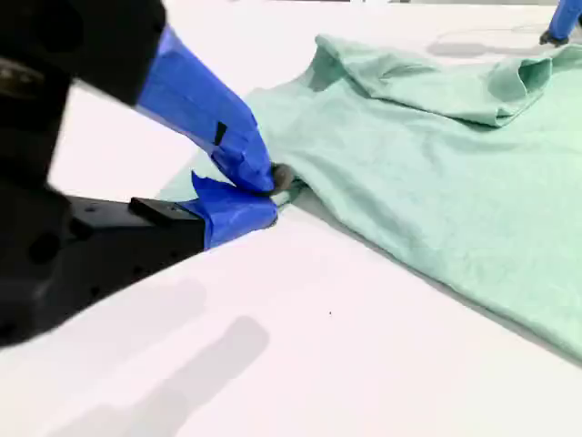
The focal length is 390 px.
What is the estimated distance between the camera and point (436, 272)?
5.92 inches

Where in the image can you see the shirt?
[436, 174]

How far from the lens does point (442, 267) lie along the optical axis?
150 millimetres

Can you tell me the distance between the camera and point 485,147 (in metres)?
0.191
